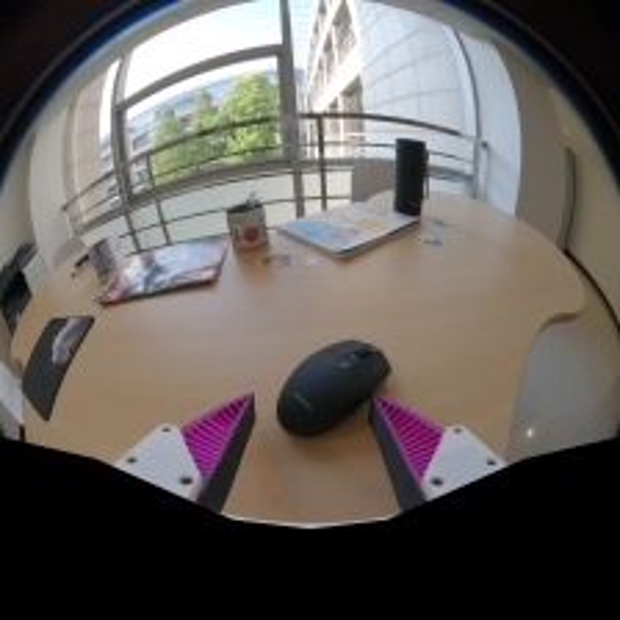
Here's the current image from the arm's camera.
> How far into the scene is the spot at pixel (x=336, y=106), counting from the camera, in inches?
50.4 in
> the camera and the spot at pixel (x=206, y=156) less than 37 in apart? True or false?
false
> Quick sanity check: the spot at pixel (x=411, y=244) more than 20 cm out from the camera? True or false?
true
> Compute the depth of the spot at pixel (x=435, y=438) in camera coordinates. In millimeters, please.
92 mm
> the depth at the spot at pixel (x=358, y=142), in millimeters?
1395 mm
